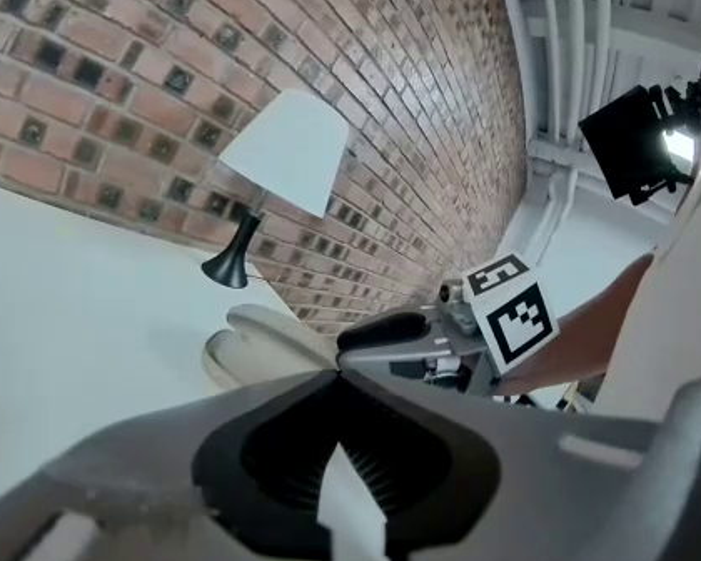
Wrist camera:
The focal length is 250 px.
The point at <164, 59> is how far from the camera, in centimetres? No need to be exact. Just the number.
25
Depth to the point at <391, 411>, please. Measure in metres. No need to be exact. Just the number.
0.08
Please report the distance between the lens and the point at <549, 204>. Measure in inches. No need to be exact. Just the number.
92
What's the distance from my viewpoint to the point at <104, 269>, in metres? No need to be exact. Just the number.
0.25
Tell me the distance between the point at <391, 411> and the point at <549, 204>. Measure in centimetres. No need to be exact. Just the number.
327
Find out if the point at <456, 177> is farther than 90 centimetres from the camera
Yes.
